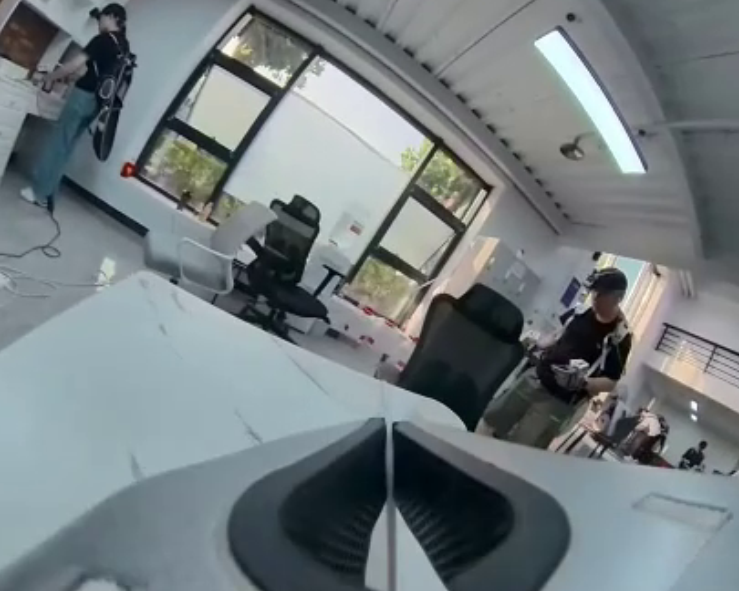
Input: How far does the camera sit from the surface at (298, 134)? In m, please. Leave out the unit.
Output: 2.55
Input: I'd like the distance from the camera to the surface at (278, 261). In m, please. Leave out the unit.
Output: 1.99
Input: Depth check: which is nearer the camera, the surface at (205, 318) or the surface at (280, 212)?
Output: surface at (205, 318)
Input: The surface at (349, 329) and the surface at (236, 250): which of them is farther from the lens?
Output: surface at (349, 329)
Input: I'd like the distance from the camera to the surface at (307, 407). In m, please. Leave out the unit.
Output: 0.36
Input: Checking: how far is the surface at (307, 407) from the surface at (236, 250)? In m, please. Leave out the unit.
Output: 1.27
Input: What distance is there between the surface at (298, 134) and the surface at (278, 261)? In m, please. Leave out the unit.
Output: 1.52
